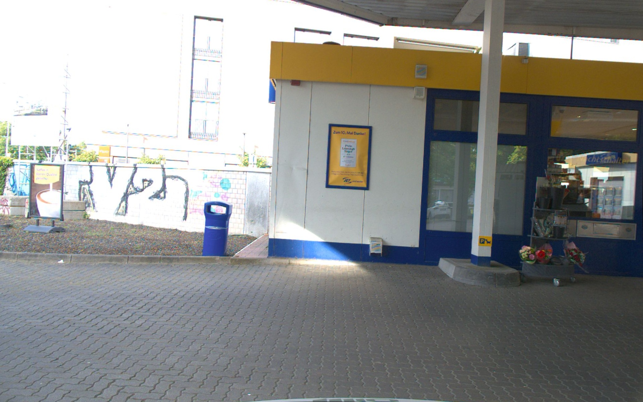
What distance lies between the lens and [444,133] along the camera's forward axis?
926 cm

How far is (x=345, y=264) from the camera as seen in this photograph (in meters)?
9.15

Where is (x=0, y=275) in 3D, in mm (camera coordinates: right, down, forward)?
(-4955, 1123, 8213)

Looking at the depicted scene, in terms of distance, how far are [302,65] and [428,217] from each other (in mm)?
3257

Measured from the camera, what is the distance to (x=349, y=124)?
9236 mm

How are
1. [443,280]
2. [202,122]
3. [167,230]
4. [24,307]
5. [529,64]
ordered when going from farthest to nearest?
[202,122] → [167,230] → [529,64] → [443,280] → [24,307]

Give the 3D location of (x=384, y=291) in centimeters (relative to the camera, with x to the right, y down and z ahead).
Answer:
(79, 122, 736)

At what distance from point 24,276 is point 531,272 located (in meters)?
7.72

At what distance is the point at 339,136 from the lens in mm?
9230

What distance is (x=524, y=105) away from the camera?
930 cm

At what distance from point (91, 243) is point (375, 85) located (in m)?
6.38

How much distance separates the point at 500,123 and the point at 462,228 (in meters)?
1.84

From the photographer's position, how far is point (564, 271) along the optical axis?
8112 mm

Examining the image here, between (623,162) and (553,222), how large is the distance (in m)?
1.98

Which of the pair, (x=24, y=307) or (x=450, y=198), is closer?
(x=24, y=307)

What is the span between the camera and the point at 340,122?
30.4 feet

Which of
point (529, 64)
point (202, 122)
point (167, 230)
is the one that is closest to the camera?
point (529, 64)

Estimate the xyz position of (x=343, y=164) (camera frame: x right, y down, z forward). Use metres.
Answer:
(0.28, -0.53, 9.22)

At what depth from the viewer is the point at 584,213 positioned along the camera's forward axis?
36.1ft

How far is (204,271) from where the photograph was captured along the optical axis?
8.55m

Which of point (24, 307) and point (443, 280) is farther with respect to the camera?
point (443, 280)

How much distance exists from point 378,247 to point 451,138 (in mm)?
2190

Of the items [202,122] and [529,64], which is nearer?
[529,64]
